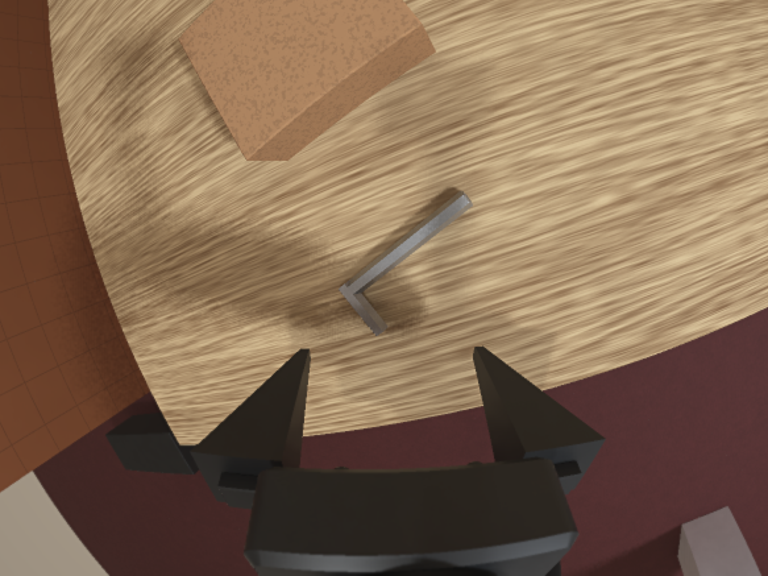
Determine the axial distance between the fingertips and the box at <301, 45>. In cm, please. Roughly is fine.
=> 4 cm.
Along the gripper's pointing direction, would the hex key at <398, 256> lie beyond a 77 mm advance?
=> No.
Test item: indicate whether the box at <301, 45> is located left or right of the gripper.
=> Left.
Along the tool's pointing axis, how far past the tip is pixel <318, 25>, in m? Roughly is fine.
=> 0.04 m.
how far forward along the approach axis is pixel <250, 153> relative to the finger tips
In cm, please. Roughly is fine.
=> 4 cm.
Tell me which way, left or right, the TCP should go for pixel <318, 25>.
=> Left.
